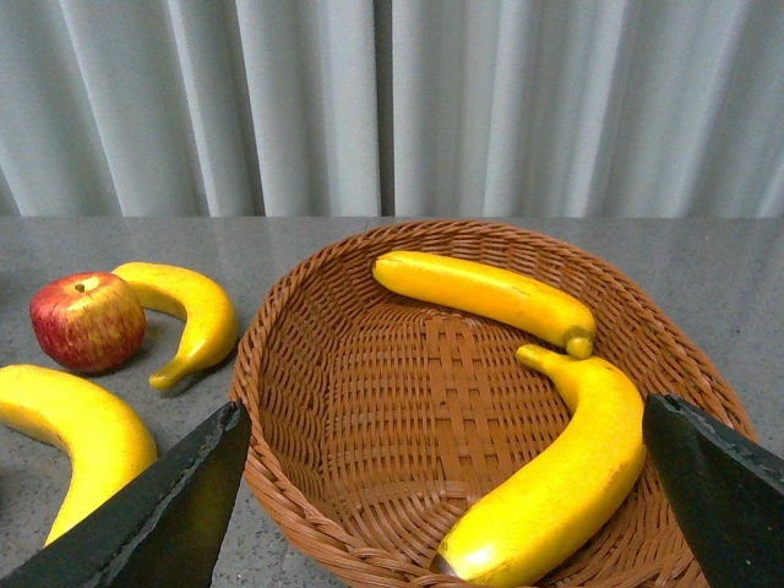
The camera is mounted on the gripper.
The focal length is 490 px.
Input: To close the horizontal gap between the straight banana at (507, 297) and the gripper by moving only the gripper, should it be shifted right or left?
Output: Right
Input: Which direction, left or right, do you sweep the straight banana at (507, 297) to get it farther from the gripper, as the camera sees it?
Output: Right
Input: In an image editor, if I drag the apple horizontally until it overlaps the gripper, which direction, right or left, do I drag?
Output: Right
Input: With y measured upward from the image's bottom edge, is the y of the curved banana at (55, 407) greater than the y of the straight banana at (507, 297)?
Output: No
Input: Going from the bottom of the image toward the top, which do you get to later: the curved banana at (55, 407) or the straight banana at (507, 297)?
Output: The straight banana
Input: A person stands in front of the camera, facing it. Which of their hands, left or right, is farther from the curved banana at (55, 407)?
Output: Left
